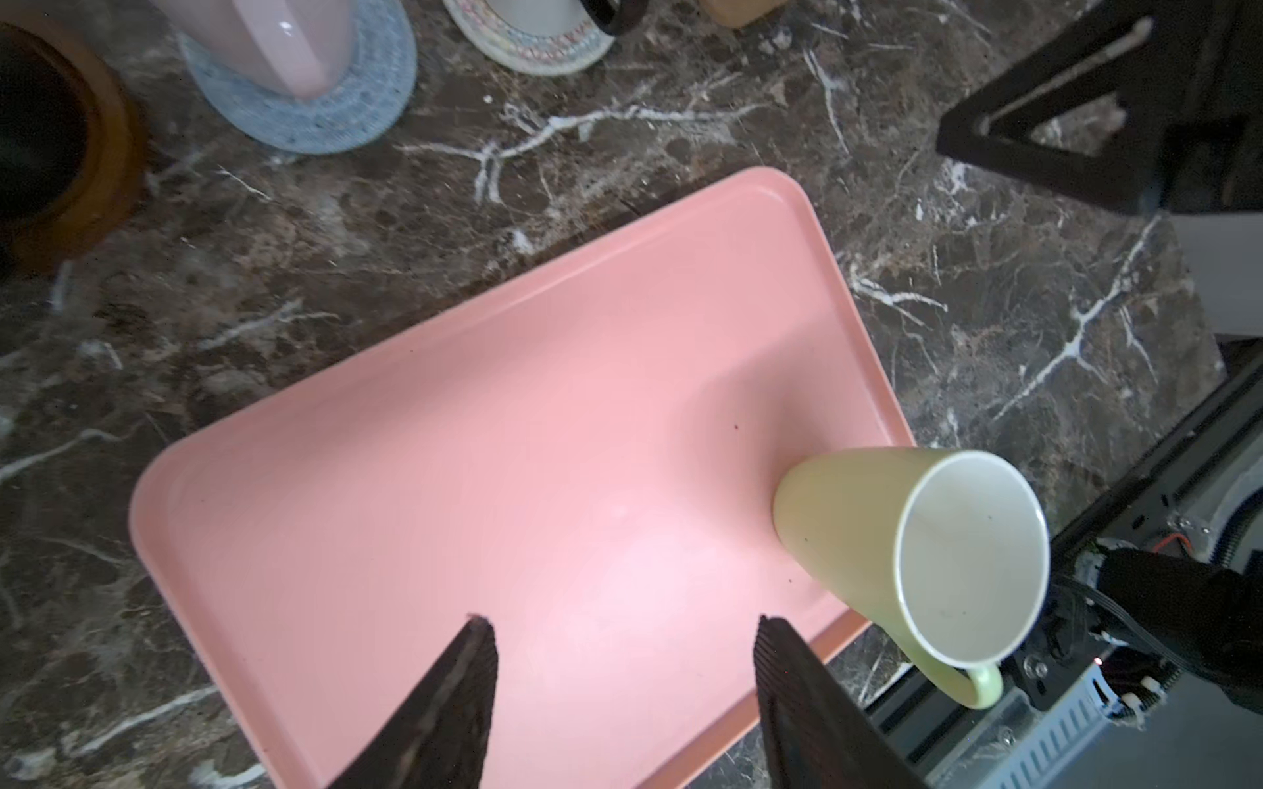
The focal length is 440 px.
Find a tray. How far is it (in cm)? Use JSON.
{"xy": [546, 409], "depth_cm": 24.4}
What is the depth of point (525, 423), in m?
0.24
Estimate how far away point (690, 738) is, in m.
0.26
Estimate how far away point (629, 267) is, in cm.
26.0
